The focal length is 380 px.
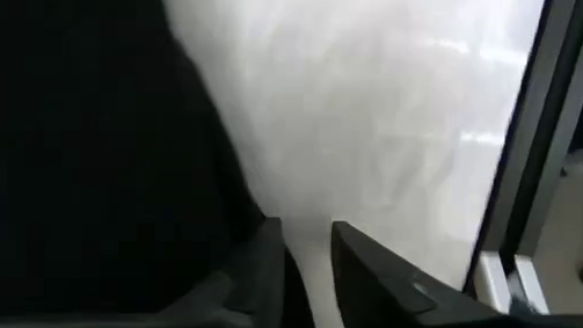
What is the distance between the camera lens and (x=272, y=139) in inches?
4.31

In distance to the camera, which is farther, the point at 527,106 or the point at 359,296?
the point at 527,106

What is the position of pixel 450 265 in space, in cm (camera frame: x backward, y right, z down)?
(-12.4, 5.2, 3.3)

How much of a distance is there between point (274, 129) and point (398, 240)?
0.176ft

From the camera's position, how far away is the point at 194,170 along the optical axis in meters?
0.109

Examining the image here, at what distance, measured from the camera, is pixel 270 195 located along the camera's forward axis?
114 mm

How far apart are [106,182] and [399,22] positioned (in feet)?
0.311

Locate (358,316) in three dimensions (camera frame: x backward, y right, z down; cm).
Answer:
(-8.0, 1.4, 3.3)

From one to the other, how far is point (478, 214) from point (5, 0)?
15.0 cm

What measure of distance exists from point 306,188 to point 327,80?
32 mm

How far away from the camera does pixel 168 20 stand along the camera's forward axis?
10.1 centimetres

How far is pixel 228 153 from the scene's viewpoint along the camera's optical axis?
110 millimetres

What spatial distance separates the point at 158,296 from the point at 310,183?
0.195ft

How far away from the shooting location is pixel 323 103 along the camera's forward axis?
108 mm

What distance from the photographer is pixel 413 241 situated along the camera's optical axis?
0.121 m

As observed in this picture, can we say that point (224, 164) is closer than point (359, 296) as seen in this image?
No

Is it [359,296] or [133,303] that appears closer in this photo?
[359,296]

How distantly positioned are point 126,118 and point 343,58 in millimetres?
64

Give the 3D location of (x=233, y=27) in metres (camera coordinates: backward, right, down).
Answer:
(-0.101, -0.016, -0.037)

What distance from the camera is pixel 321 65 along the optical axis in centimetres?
10.6

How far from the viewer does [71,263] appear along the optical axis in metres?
0.109
